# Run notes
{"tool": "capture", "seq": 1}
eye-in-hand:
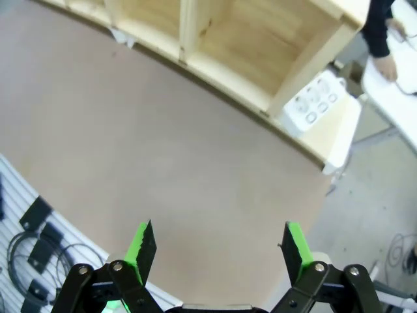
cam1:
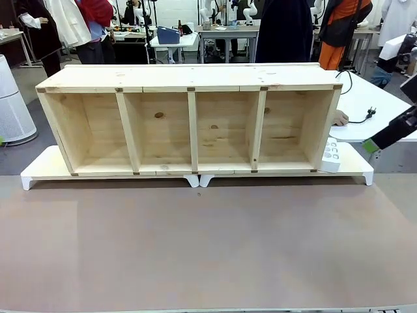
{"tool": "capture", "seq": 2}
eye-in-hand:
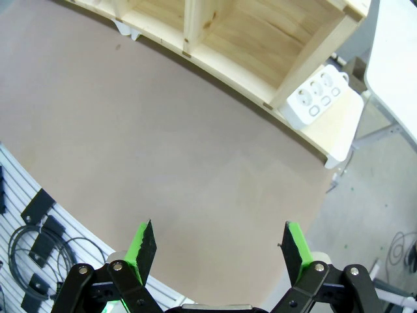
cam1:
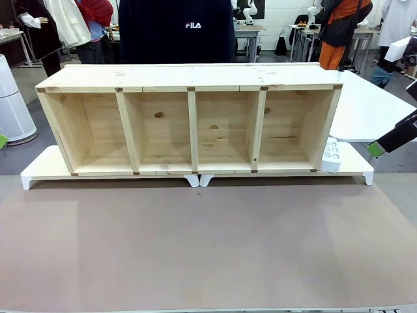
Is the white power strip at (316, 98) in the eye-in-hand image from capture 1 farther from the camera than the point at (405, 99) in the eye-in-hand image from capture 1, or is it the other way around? point at (405, 99) in the eye-in-hand image from capture 1
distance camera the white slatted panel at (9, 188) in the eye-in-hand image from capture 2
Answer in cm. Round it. 53
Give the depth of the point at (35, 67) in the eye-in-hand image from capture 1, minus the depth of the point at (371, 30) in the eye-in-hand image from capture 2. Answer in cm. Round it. -83
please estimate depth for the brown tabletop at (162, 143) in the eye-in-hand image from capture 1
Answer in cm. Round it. 47
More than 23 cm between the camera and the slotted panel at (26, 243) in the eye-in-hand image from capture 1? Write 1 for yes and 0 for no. 1
